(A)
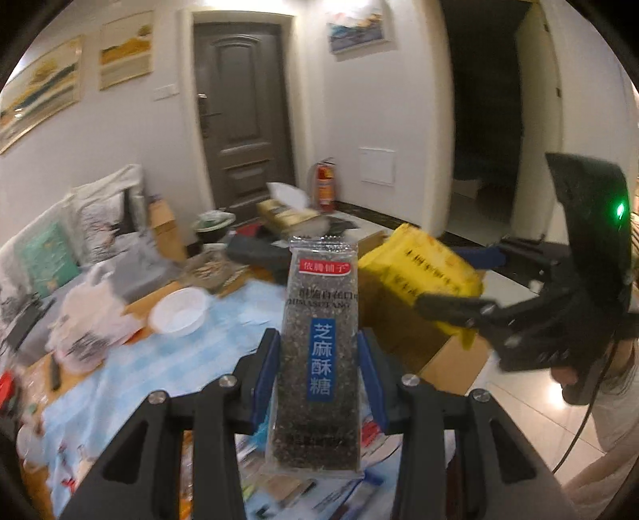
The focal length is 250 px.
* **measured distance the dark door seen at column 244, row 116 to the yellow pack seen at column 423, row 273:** 2.2 metres
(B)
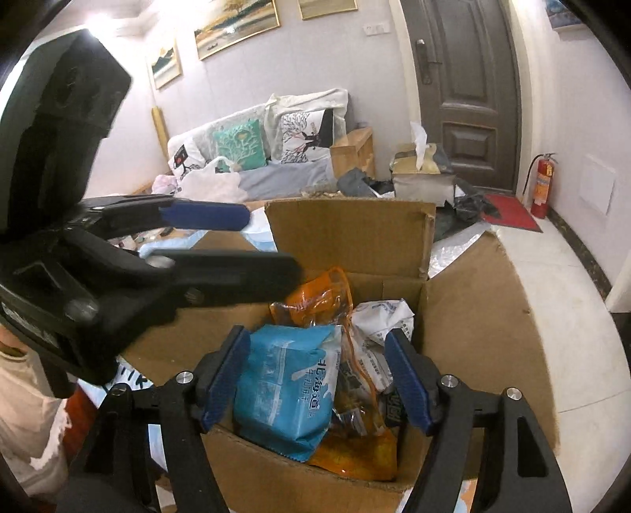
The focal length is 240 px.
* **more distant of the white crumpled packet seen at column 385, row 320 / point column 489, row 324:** The white crumpled packet seen at column 385, row 320
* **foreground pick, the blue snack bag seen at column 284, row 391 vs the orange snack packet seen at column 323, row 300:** The blue snack bag
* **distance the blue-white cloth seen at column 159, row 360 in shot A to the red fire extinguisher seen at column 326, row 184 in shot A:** 2.0 metres
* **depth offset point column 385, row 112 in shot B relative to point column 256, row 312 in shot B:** 1.2 metres
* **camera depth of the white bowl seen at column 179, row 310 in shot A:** 0.5 metres
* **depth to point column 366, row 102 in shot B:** 1.4 metres
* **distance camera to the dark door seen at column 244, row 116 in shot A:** 1.7 metres
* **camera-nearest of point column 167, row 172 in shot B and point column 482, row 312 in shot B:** Point column 482, row 312 in shot B
